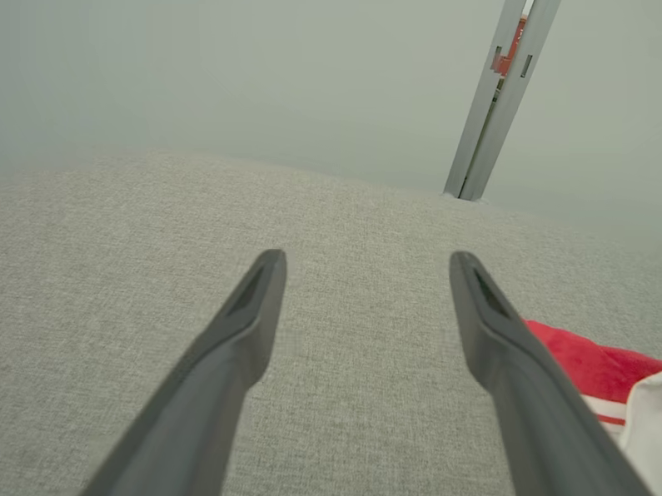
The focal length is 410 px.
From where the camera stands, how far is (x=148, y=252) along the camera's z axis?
286 millimetres

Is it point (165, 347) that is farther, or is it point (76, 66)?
point (76, 66)

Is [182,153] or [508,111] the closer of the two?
[182,153]

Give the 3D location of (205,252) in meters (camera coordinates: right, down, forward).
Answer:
(-0.089, 0.003, 0.293)

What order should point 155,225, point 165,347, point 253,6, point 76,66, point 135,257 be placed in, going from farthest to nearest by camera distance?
point 76,66
point 253,6
point 155,225
point 135,257
point 165,347

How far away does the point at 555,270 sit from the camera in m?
0.335

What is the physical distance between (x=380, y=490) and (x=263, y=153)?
654mm

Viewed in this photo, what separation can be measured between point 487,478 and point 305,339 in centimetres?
11.8

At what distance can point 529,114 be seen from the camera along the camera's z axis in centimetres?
66.1

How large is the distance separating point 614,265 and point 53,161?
1.779ft

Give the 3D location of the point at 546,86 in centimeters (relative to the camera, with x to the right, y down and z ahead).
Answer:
(35.4, -26.7, 63.3)

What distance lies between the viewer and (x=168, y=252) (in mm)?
289

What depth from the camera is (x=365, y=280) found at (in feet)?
0.947

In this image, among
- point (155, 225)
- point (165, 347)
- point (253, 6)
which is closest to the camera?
point (165, 347)

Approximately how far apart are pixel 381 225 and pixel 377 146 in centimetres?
40.3

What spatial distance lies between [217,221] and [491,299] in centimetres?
27.3

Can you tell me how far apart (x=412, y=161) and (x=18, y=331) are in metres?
0.633

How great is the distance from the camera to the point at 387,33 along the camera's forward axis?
618 mm

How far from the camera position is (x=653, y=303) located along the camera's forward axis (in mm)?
316

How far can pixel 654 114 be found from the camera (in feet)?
2.085

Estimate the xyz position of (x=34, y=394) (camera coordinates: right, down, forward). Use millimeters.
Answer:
(-141, 70, 196)

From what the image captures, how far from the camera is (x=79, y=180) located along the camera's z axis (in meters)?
0.363

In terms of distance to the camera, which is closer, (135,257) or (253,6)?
(135,257)
